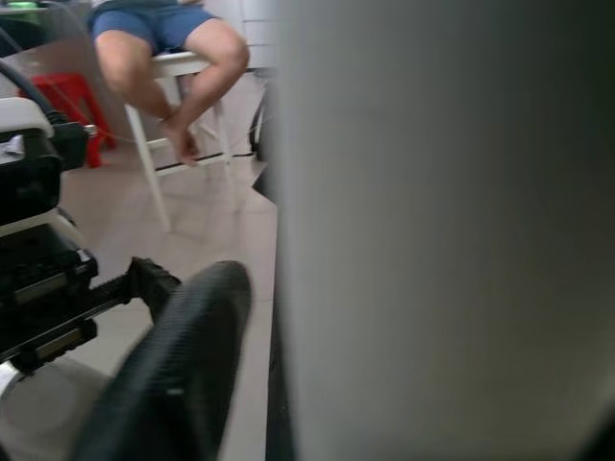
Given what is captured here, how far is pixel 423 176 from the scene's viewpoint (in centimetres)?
4.3

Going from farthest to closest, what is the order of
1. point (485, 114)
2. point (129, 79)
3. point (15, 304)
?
point (129, 79) > point (15, 304) > point (485, 114)

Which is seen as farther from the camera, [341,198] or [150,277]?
[150,277]

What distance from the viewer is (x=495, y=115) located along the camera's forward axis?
4.1 centimetres

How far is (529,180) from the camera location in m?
0.042

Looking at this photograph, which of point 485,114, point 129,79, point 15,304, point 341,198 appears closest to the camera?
point 485,114

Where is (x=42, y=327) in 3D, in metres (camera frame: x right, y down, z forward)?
(-0.120, 0.046, 0.176)

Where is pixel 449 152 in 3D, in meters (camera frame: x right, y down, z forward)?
(0.016, -0.008, 0.043)

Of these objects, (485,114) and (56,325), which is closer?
(485,114)

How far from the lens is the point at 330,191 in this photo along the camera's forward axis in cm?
6.5

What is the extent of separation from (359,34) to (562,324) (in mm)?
49

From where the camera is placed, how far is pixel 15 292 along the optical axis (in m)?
0.160

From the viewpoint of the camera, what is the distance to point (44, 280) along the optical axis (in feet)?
0.550

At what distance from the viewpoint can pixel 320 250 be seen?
4.8 cm

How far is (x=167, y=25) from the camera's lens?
1181mm

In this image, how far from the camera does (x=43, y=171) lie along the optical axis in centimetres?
17.3

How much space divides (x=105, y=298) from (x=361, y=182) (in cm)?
17.6

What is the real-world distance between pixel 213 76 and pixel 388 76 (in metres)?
1.317

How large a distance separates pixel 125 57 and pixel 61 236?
108.7 cm

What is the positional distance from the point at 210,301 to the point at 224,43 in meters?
1.299

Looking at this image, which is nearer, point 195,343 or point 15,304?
point 195,343

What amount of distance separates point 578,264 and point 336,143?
0.037 metres

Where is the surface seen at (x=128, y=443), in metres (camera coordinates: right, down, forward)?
(-0.024, 0.029, 0.052)
